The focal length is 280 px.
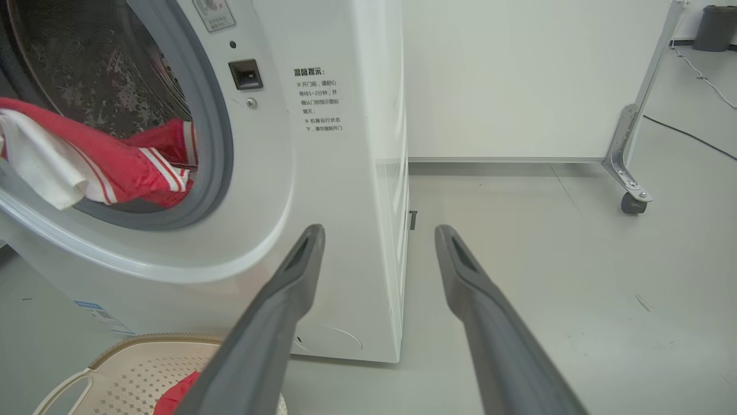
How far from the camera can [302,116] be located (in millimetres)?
202

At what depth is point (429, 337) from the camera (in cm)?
49.5

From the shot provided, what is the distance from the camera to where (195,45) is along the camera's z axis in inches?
7.85

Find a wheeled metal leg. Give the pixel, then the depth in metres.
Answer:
(623, 142), 0.716 metres

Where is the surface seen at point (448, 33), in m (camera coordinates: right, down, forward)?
(0.186, -0.393, 0.643)

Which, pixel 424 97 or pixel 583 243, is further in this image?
pixel 424 97

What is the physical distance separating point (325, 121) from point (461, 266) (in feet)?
0.500

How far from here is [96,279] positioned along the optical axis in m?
0.402

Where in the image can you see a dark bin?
[714, 25]

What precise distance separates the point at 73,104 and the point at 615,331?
3.011 feet

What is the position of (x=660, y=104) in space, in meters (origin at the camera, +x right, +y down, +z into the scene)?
(1.328, -0.456, 1.217)

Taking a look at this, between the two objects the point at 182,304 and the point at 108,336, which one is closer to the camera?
the point at 182,304

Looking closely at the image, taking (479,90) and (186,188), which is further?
(479,90)

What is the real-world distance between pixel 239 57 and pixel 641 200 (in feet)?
2.886

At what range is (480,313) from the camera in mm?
69

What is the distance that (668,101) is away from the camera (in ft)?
4.029

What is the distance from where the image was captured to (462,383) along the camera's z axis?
0.433 metres

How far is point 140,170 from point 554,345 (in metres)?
0.620

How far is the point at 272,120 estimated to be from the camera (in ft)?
0.742
